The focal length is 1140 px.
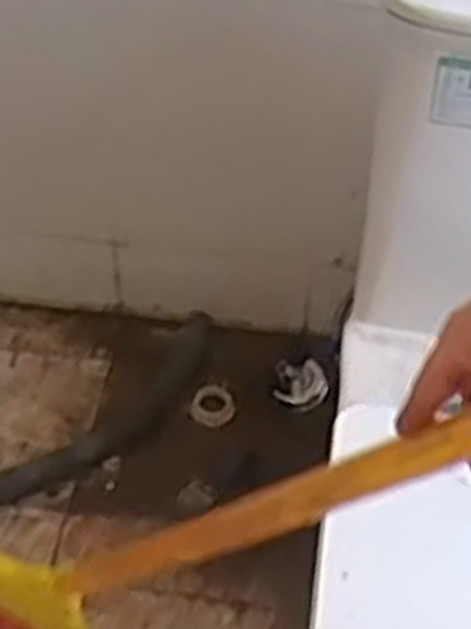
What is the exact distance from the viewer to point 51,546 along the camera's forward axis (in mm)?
1389

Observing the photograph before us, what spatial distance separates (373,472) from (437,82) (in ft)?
1.190

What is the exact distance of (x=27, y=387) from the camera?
1.529 m

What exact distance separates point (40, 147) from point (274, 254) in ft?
1.073

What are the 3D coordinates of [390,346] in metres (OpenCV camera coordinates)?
(0.143, 0.029, 1.056)

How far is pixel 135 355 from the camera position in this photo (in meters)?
1.616

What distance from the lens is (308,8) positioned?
46.48 inches

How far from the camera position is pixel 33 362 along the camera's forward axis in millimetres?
1554

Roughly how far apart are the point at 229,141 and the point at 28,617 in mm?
605

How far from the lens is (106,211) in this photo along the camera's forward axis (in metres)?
1.480

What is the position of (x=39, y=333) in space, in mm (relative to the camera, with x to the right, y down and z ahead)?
(-263, 22, 1591)

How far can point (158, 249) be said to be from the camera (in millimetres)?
1519

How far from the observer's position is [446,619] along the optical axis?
846mm

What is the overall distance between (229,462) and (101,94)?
496 millimetres

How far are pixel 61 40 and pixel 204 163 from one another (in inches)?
9.19

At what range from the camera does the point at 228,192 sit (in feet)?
4.736

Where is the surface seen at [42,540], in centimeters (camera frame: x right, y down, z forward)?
(-22.1, 25.9, 139.2)

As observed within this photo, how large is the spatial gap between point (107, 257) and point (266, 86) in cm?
35.9
